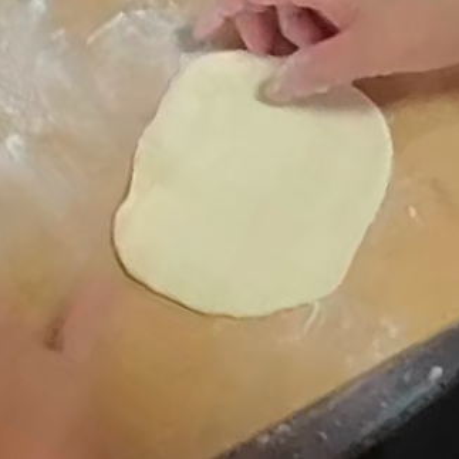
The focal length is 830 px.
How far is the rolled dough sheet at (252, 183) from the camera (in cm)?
36.3
